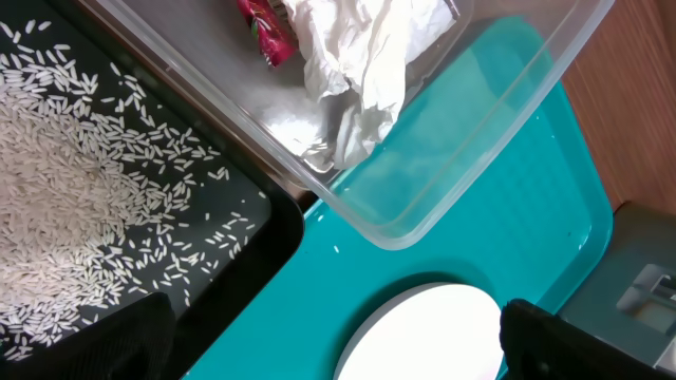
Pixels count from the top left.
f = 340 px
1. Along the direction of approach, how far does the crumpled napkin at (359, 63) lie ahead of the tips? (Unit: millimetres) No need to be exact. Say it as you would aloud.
one hundred twenty-one millimetres
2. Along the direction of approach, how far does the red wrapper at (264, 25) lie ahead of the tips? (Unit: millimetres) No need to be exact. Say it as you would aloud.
one hundred seven millimetres
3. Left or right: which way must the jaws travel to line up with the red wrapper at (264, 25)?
left
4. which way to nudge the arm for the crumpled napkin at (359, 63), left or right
right
